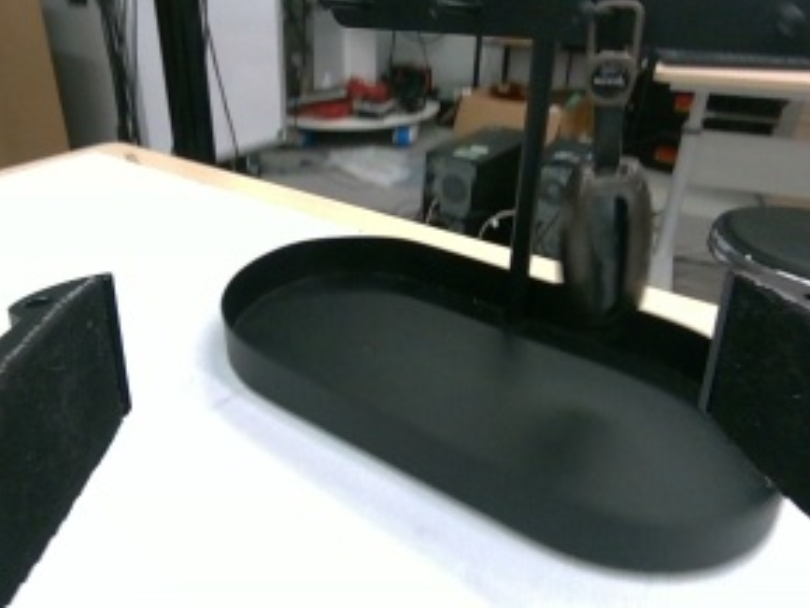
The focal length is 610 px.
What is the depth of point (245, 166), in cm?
269.3
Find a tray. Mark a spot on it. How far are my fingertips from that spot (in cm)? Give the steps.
Where the fingertips would meet: pixel (395, 306), depth ≈ 11.2 cm
Tray: pixel (343, 357), depth ≈ 35.0 cm
Forward = object depth − fingertip depth = 35.0 − 11.2 = 23.8 cm
Right of the fingertips ≈ -1.1 cm
Down from the fingertips ≈ 4.3 cm
Distance = √(forward² + right² + down²) = √(23.8² + (-1.1)² + 4.3²) = 24.2 cm
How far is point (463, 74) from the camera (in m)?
3.326
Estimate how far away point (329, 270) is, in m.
0.429
